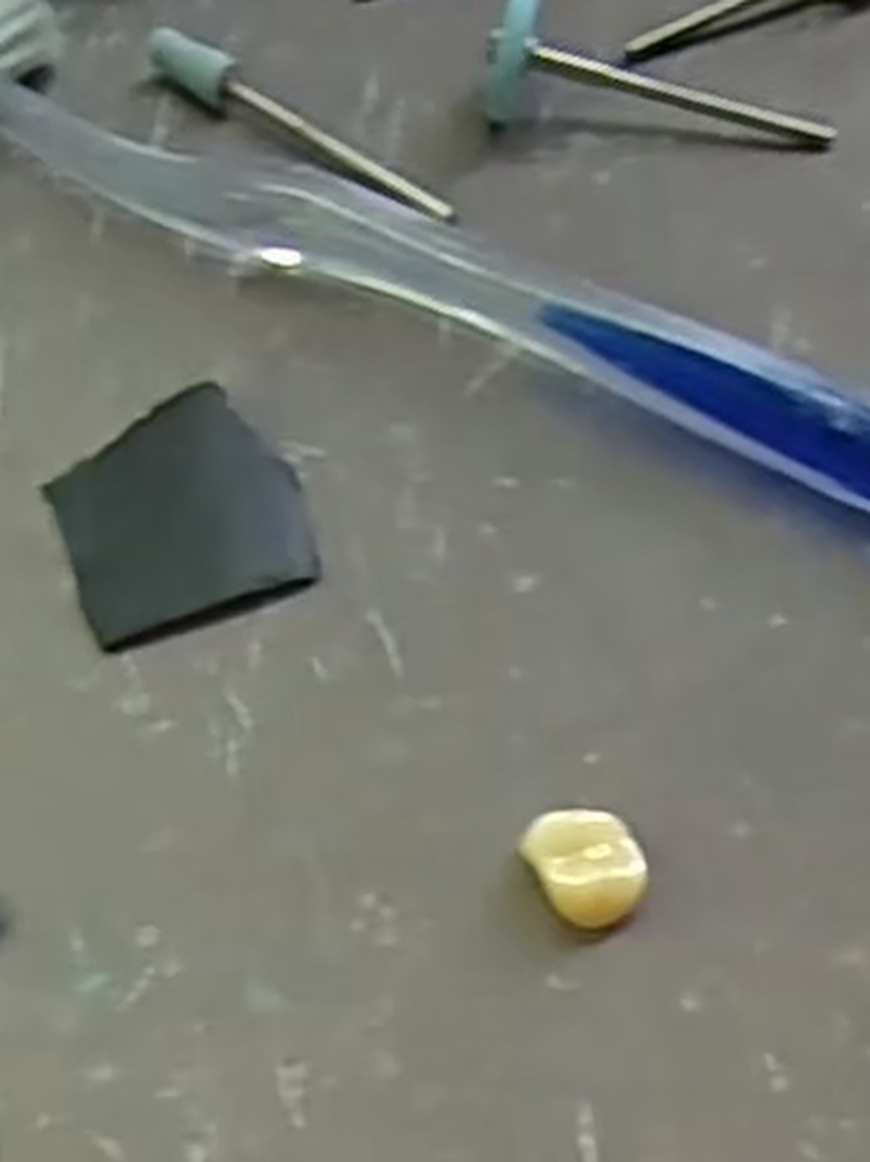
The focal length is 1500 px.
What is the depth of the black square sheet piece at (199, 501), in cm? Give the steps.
Endpoints: (66, 550), (294, 470)
Physical span ≈ 2.8 cm
Span in pixels = √((294 - 66)² + (550 - 470)²) = 242 px
Distance from the camera = focal length × physical span / span in pixels = 1500 × 2.8 / 242 = 17.4 cm
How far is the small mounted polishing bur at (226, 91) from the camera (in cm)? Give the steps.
Endpoints: (149, 42), (455, 220)
Physical span ≈ 4.7 cm
Span in pixels = √((455 - 149)² + (220 - 42)²) = 354 px
Distance from the camera = focal length × physical span / span in pixels = 1500 × 4.7 / 354 = 19.9 cm
